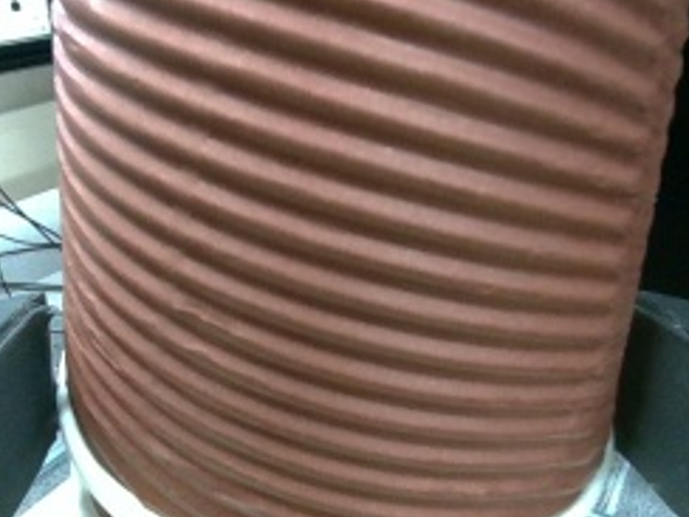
Input: The spot at x=128, y=120 or the spot at x=35, y=40, farther from camera?
Output: The spot at x=35, y=40.
Input: Need to know if the spot at x=518, y=114 is further from the camera than the spot at x=12, y=430. (Y/N)
Output: N.
Input: Along the viewing direction, how far away is the spot at x=337, y=83?
Output: 4.6cm.
